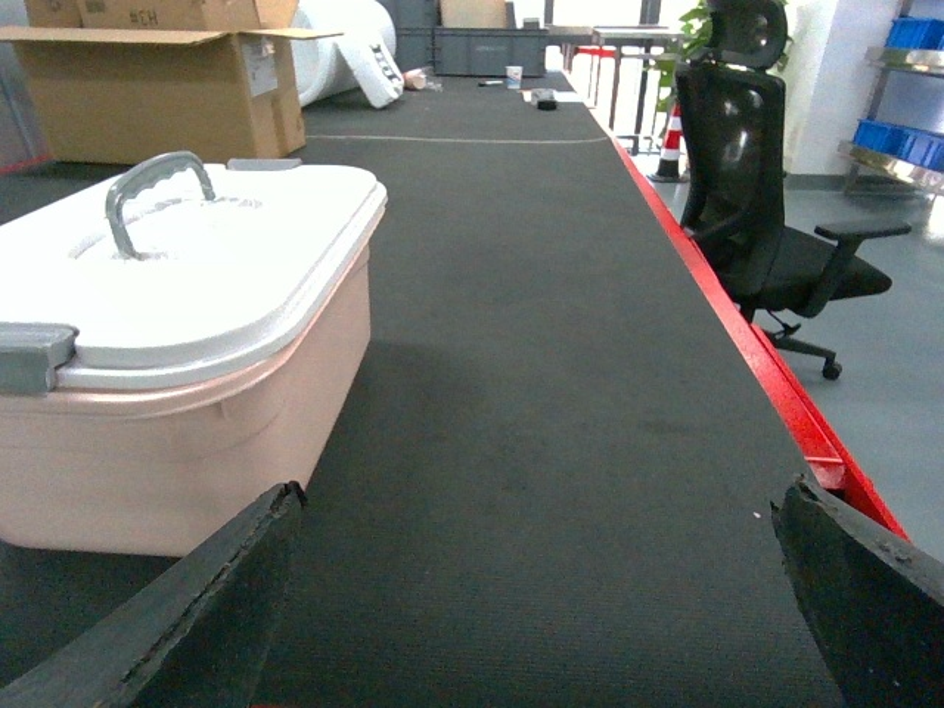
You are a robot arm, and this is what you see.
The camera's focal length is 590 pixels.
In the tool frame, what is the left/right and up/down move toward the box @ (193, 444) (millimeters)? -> Left by 148 mm / down by 102 mm
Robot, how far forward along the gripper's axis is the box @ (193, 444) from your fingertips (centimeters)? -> 14 cm
